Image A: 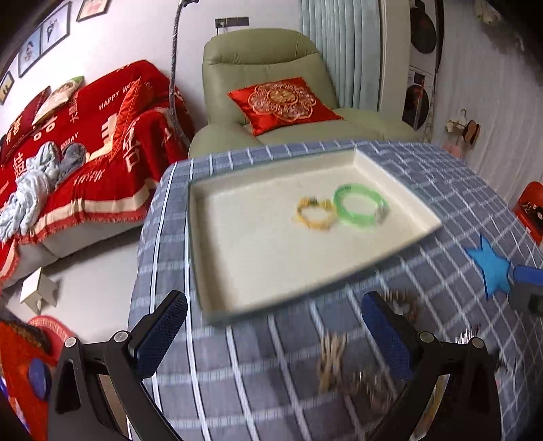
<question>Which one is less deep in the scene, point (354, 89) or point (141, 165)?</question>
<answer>point (141, 165)</answer>
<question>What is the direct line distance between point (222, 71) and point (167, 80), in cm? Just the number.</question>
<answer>47.3</answer>
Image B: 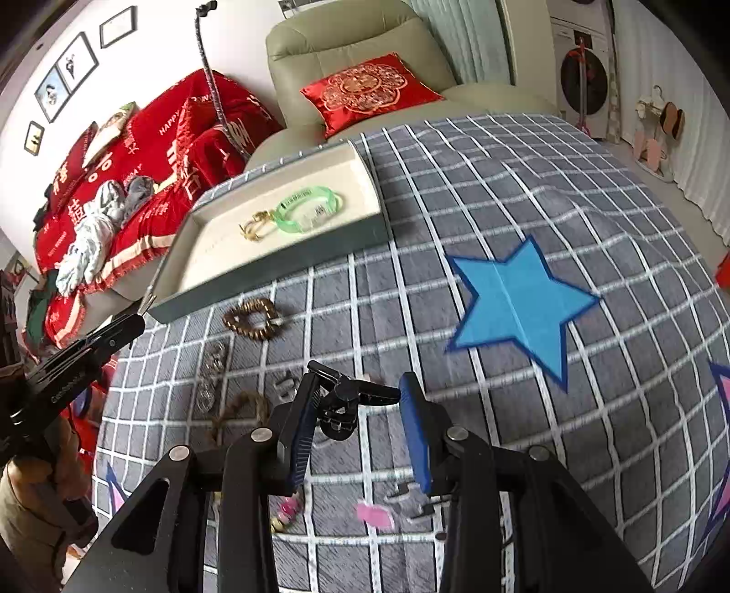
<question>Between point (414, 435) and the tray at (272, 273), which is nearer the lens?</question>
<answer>point (414, 435)</answer>
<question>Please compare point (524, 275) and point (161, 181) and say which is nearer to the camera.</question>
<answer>point (524, 275)</answer>
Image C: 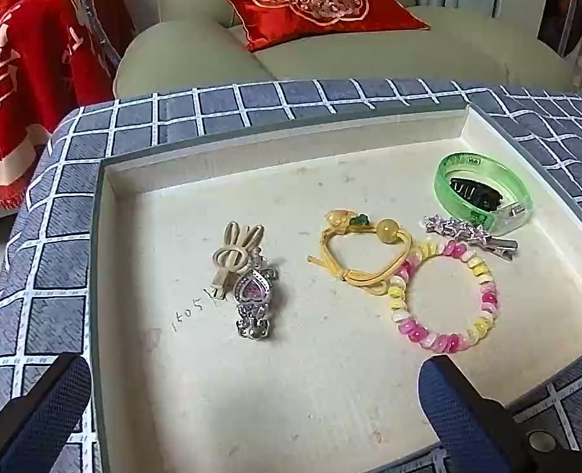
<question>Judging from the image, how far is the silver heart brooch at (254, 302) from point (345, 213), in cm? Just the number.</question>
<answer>8.1</answer>
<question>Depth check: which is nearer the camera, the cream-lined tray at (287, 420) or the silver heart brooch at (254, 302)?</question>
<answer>cream-lined tray</answer>
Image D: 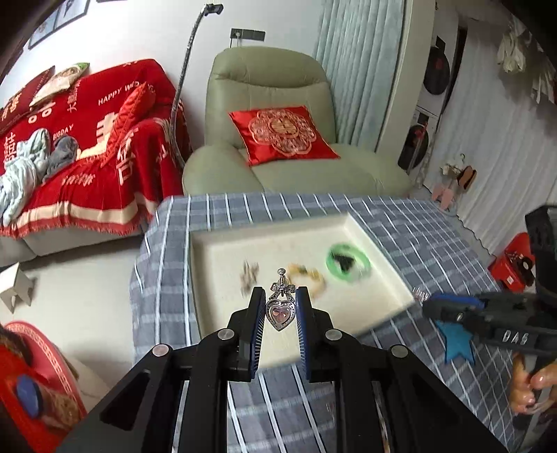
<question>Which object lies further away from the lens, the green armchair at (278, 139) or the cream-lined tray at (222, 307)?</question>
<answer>green armchair</answer>
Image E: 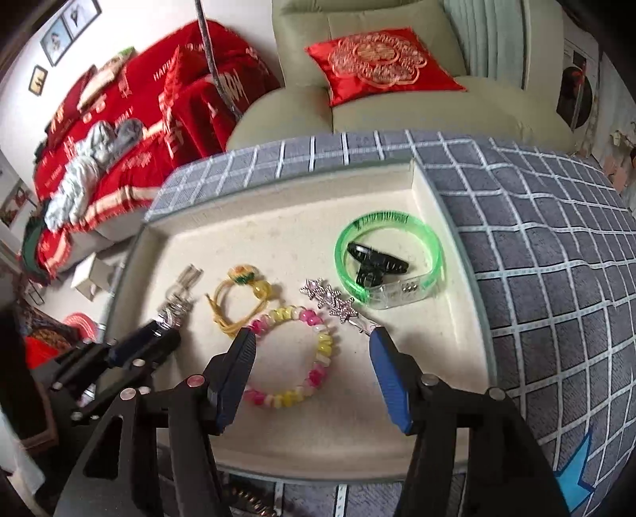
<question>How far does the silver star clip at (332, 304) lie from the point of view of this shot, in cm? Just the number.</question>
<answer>15.8</answer>
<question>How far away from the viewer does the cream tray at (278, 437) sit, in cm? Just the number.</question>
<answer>12.5</answer>
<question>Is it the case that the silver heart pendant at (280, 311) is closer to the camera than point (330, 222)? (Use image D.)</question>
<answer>yes</answer>
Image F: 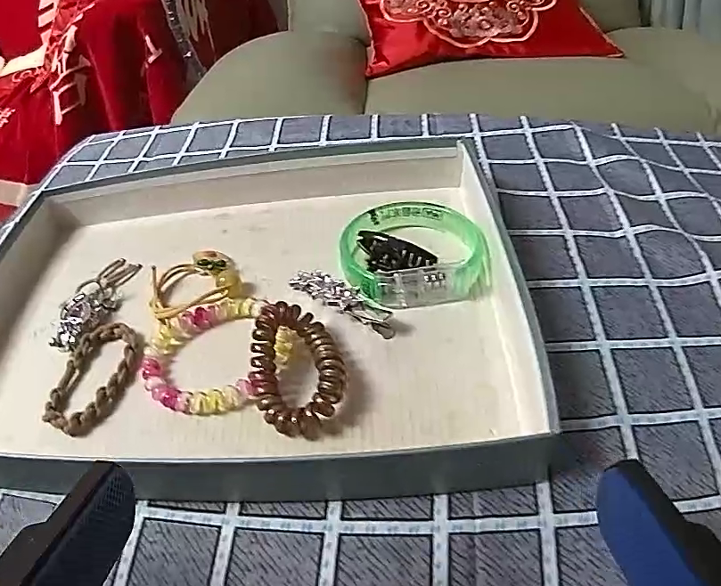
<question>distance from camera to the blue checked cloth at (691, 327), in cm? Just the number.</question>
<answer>24.0</answer>
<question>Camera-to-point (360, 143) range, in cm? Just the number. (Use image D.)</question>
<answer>114.1</answer>
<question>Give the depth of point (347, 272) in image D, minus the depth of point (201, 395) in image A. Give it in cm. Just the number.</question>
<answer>19.2</answer>
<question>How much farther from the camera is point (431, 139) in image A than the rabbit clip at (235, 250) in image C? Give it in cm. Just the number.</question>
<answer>153.8</answer>
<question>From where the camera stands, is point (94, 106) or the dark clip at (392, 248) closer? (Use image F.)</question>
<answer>dark clip at (392, 248)</answer>
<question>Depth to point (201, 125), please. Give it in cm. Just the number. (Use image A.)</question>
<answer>135.6</answer>
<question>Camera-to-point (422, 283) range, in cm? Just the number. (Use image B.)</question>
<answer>21.4</answer>
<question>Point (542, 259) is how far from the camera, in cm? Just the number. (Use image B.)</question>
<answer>19.3</answer>
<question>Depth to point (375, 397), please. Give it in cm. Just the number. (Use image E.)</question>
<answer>12.6</answer>
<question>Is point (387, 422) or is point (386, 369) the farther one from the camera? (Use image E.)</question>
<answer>point (387, 422)</answer>
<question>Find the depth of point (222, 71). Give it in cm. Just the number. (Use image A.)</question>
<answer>86.4</answer>
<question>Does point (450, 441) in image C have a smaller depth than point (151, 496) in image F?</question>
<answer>yes</answer>
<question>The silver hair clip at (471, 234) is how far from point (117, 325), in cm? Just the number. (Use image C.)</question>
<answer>20.9</answer>
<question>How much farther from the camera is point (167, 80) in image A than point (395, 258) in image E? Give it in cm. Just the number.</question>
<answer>83.6</answer>
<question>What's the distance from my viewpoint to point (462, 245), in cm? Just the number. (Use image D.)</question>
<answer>43.9</answer>
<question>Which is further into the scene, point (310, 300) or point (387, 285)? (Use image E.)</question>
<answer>point (310, 300)</answer>
